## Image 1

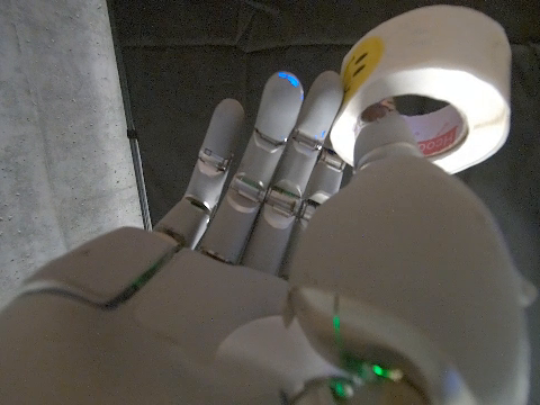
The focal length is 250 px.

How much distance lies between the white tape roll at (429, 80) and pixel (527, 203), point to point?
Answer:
0.575m.
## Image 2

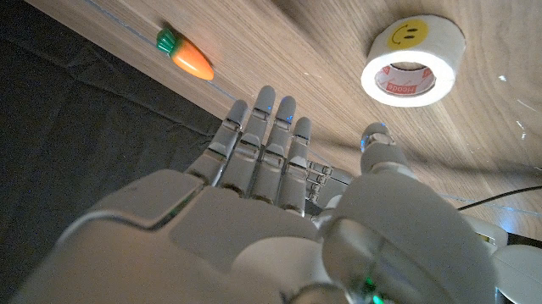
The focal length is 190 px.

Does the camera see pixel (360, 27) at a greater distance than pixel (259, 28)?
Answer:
Nope.
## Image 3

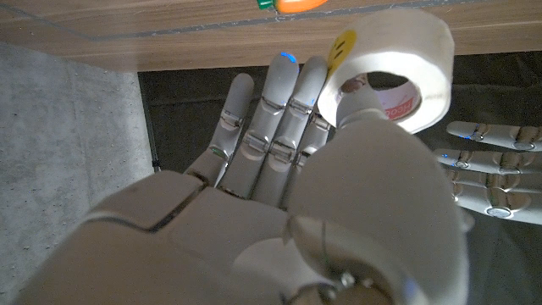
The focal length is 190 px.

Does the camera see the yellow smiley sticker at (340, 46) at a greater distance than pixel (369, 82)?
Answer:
Nope.
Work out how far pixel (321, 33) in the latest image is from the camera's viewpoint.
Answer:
0.379m.
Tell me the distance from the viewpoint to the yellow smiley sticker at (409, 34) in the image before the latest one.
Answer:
0.137m.
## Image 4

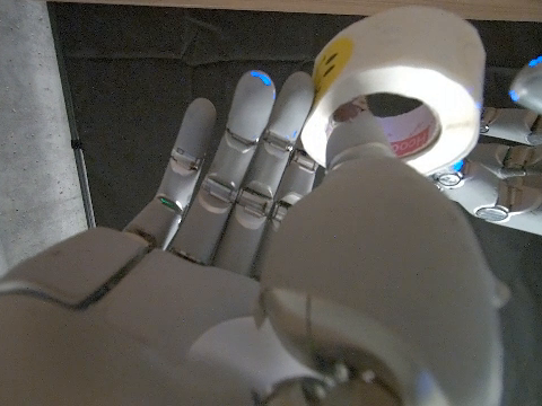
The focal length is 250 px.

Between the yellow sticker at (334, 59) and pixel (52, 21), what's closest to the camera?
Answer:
The yellow sticker at (334, 59).
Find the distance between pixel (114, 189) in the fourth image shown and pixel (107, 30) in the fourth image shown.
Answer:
0.393m.
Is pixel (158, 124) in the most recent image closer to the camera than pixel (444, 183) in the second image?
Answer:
Nope.
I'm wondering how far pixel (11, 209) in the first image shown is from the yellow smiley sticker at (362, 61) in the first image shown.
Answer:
0.798m.
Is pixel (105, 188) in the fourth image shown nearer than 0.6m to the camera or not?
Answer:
Nope.
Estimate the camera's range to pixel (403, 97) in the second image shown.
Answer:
0.175m.
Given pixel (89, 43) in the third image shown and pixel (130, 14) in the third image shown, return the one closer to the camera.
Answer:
Pixel (130, 14) in the third image shown.
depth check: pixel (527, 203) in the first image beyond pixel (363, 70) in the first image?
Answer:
Yep.
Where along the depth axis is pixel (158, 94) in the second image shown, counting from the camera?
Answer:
0.612m.
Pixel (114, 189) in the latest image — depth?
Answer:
0.734m.
